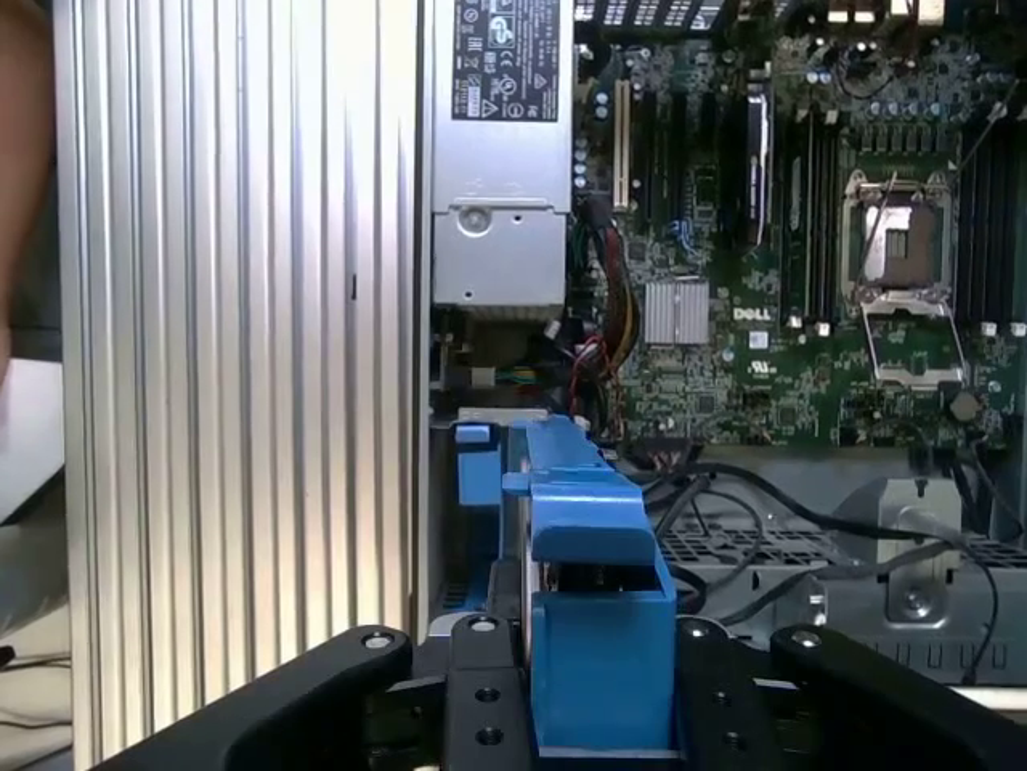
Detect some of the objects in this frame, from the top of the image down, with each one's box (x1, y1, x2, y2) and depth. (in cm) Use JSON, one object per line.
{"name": "green motherboard", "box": [579, 40, 1027, 448], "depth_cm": 45.0}
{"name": "black cable", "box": [684, 461, 937, 541], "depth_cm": 45.2}
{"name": "black cable", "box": [948, 461, 988, 535], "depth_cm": 45.2}
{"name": "black cable", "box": [643, 475, 688, 511], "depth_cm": 45.0}
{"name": "black cable", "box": [655, 477, 711, 541], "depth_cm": 46.0}
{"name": "black cable", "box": [719, 541, 958, 626], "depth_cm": 33.9}
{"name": "black cable", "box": [668, 562, 708, 615], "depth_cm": 37.3}

